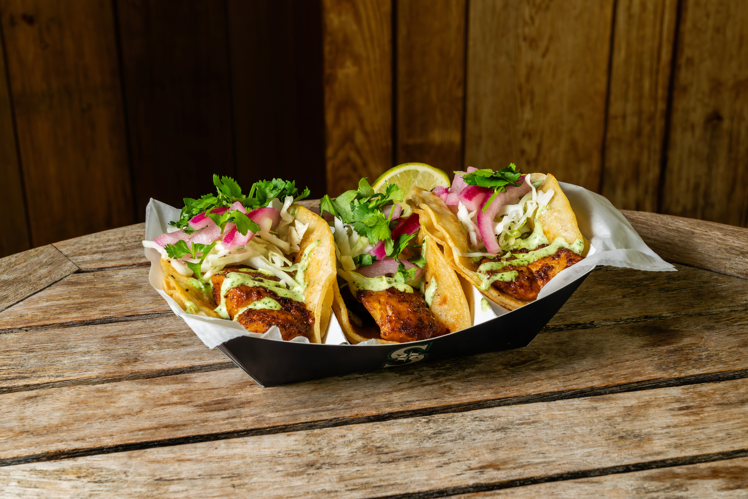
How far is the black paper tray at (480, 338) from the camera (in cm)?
71.9
